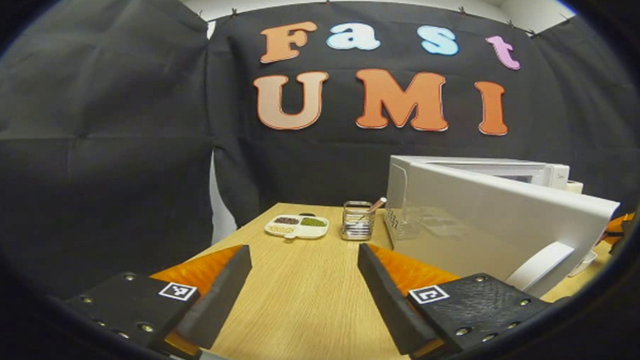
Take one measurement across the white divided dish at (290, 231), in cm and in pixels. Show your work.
Actual span ≈ 18.8 cm
Edge pixels: (264, 226), (328, 226)
Apparent span = 328 − 264 = 64 px
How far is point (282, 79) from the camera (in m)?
0.944
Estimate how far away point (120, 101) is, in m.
0.582
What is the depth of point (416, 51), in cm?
79.4
